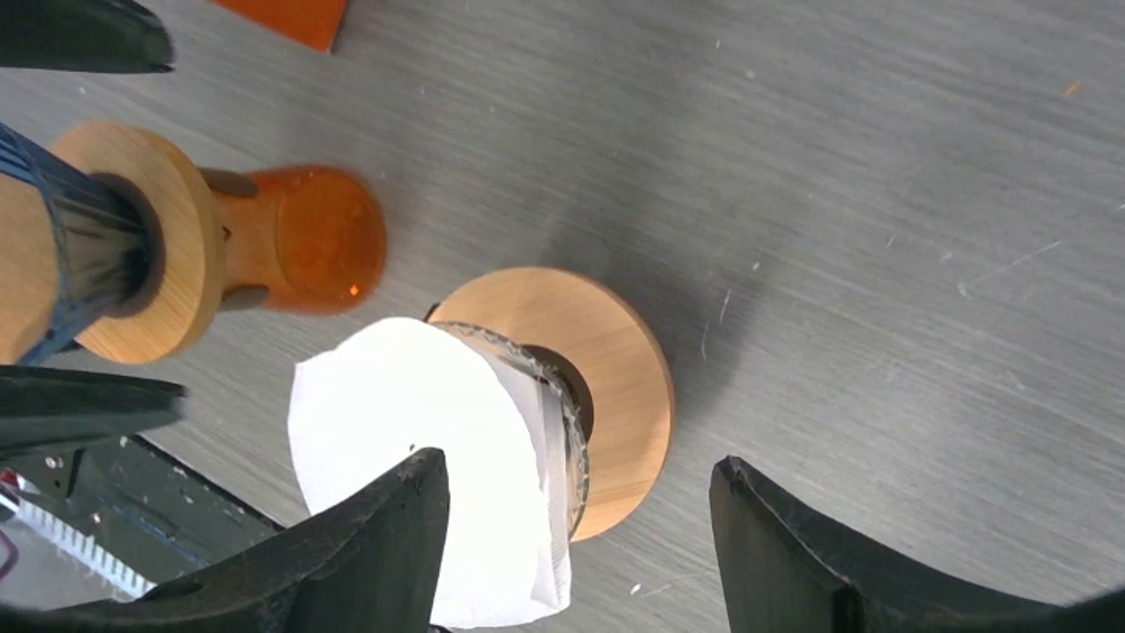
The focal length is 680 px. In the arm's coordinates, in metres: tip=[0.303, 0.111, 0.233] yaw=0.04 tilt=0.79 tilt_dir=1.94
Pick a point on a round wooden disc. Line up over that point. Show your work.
Round wooden disc: pixel (547, 307)
Spot straight below the gripper: (678, 385)
Error right in the image ≈ -0.053 m
Error up in the image ≈ 0.030 m
Image right, in the arm's axes = (cos(yaw), sin(yaw)) = (cos(0.04), sin(0.04)) = (0.999, 0.040)
Image up, in the arm's axes = (-sin(yaw), cos(yaw)) = (-0.040, 0.999)
Move = error right · image right + error up · image up = -0.053 · (0.999, 0.040) + 0.030 · (-0.040, 0.999) = (-0.054, 0.028) m
Target = tip + move = (0.303, 0.111) + (-0.054, 0.028) = (0.249, 0.139) m
Distance to move = √((-0.054)² + 0.028²) = 0.061 m
Lined up to begin with (within 0.02 m)? 0.061 ≥ 0.02, so no
